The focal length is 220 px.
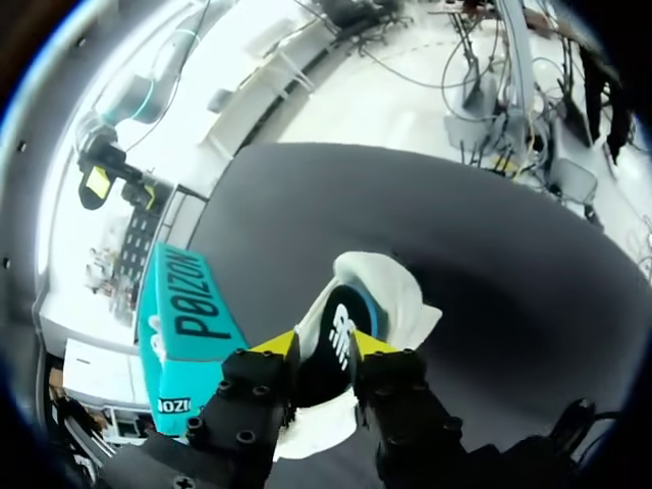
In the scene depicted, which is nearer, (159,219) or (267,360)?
(267,360)

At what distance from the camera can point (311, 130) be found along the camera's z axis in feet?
6.239

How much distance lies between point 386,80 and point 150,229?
2989mm

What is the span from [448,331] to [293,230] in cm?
27.4

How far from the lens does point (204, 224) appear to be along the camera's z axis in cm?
65.0

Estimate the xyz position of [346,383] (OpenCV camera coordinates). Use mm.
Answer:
(14, 89, 124)

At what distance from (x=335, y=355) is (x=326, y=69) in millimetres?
3515

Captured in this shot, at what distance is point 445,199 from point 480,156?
85.0 cm

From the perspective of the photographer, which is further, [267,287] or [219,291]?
[219,291]

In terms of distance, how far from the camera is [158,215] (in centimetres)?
192.4

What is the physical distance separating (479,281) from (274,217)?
1.155ft

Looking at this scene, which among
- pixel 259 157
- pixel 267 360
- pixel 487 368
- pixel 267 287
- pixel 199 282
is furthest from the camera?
pixel 259 157

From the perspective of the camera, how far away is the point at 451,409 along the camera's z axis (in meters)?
0.143

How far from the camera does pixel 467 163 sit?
0.787m

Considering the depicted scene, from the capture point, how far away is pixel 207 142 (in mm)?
2255

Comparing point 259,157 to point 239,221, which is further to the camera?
point 259,157

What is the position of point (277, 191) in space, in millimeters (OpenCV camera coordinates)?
(-99, -122, 428)

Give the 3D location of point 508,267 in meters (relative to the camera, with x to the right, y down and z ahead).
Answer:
(0.183, 0.018, 0.157)

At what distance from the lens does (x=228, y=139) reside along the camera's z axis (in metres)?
2.478

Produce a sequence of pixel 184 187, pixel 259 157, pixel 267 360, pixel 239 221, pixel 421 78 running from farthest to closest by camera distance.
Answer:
1. pixel 184 187
2. pixel 421 78
3. pixel 259 157
4. pixel 239 221
5. pixel 267 360

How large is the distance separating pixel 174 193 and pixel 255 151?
198.6cm

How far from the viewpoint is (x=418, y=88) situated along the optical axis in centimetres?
126.6

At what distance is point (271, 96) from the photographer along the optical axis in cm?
252.8
